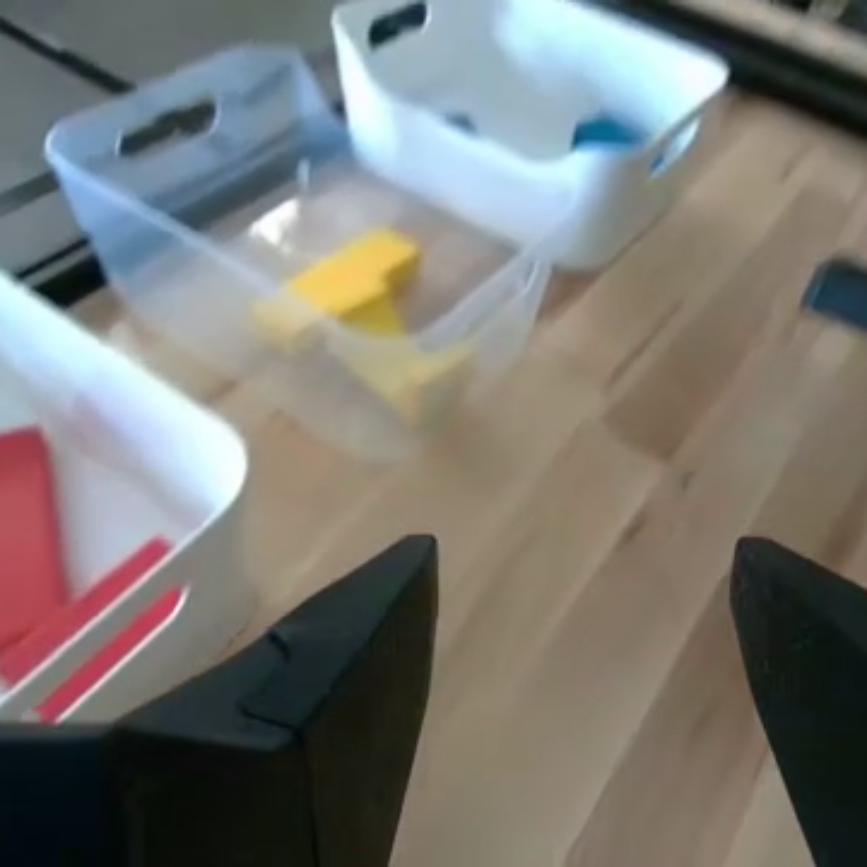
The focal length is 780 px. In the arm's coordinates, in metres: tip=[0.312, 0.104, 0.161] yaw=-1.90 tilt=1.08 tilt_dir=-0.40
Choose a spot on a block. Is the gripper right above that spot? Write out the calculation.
Block: at (6, 480)
Spot straight below the gripper: below the image
Gap right in the image ≈ -0.185 m
Gap up in the image ≈ 0.122 m
Image right, in the arm's axes = (cos(yaw), sin(yaw)) = (cos(-1.90), sin(-1.90)) = (-0.323, -0.946)
Image up, in the arm's axes = (-sin(yaw), cos(yaw)) = (0.946, -0.323)
Move = gap right × image right + gap up × image up = -0.185 × (-0.323, -0.946) + 0.122 × (0.946, -0.323) = (0.175, 0.136) m
Target = tip + move = (0.312, 0.104) + (0.175, 0.136) = (0.487, 0.240) m
Distance to move = √(0.175² + 0.136²) = 0.222 m
Lined up (within 0.02 m)? 0.222 ≥ 0.02, so no
